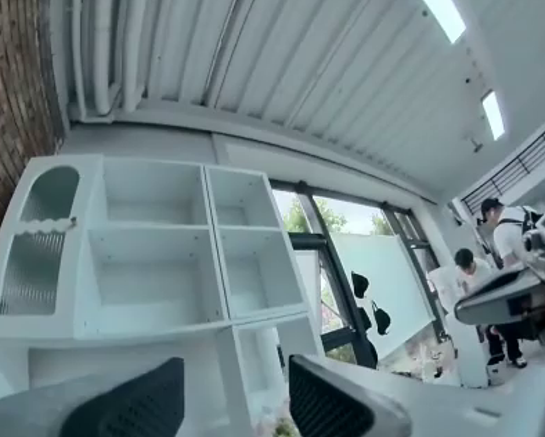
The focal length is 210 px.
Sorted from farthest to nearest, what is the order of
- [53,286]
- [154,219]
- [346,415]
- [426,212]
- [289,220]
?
[426,212]
[289,220]
[154,219]
[53,286]
[346,415]

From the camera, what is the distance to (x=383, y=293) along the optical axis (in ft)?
6.621

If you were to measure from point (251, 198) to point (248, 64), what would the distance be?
112.8 centimetres

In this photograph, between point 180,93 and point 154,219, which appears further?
point 180,93

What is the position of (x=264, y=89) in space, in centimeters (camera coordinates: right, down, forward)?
(-3.4, -107.3, 164.9)

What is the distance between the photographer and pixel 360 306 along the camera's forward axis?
1.732 metres

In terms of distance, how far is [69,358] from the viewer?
1.323ft

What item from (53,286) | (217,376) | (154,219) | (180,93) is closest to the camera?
(53,286)

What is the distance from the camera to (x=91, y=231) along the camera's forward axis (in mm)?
481

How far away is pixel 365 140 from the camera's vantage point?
7.944 ft

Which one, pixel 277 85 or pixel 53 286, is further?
pixel 277 85

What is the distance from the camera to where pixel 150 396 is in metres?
0.064

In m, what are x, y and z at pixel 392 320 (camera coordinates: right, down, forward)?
(1.252, 0.972, 1.860)

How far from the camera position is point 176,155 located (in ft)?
4.254

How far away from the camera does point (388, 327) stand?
1711mm

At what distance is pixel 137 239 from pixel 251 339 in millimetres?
627

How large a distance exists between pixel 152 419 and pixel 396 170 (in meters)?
3.723

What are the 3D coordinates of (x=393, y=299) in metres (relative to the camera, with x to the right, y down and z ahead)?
(1.350, 0.826, 2.061)

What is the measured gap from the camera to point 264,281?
894 mm

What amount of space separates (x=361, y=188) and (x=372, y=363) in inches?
81.84

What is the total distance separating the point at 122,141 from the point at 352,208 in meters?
2.552

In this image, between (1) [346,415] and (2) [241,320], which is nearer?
(1) [346,415]

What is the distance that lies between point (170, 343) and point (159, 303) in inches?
6.50
